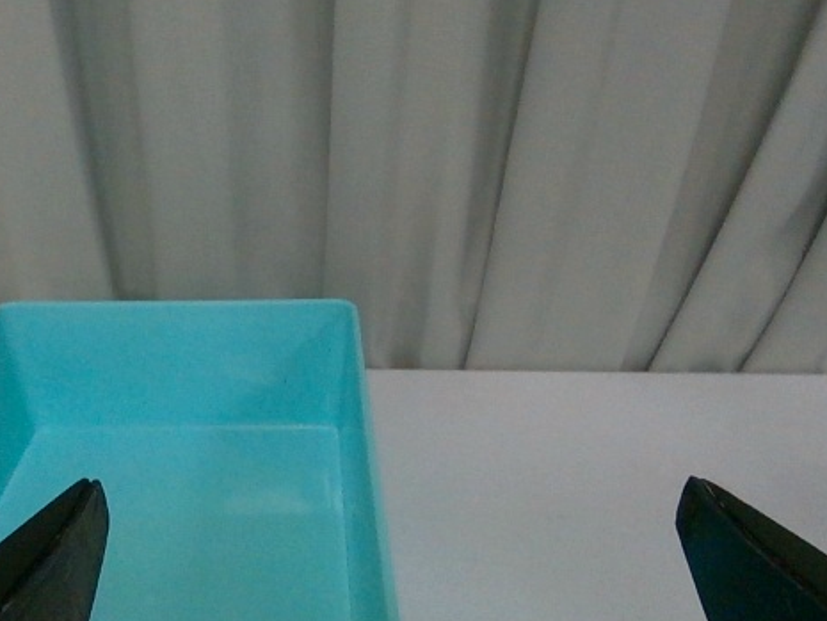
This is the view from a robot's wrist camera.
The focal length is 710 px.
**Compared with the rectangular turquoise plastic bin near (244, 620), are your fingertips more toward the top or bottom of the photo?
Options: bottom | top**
top

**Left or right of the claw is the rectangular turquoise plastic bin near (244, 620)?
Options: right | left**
left

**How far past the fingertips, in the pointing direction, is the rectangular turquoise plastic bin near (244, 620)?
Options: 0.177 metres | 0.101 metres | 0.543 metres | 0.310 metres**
0.177 metres

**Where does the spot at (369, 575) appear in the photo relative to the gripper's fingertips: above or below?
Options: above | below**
below

